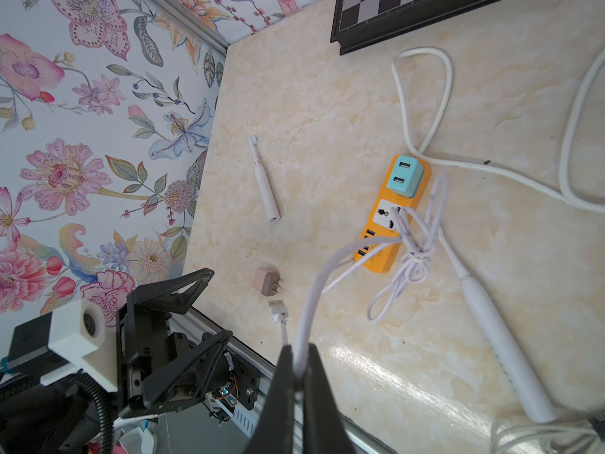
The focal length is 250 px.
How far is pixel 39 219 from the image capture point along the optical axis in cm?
52.7

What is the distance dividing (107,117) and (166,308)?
0.558 meters

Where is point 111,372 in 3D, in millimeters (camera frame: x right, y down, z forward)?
(-164, 116, 218)

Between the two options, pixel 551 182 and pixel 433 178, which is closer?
pixel 551 182

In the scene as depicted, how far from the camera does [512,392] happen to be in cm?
28.8

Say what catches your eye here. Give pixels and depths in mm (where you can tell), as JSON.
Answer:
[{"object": "pink wall plug", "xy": [266, 282], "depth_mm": 492}, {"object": "white charging cable", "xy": [308, 307]}]

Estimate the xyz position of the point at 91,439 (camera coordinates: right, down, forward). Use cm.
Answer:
(-19.6, 18.3, 23.7)

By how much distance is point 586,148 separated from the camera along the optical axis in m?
0.273

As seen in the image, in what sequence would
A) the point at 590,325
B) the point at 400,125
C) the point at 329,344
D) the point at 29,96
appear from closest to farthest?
the point at 590,325
the point at 400,125
the point at 329,344
the point at 29,96

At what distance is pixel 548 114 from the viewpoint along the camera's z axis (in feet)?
0.965

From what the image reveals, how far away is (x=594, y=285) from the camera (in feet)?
0.854

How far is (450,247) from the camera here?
337mm

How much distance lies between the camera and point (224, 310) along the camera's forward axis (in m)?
0.596

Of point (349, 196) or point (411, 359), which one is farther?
point (349, 196)

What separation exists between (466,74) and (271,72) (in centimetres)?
42.2

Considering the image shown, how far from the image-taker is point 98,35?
1.826 feet

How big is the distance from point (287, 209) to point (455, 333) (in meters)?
0.333

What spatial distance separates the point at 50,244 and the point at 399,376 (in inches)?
28.76
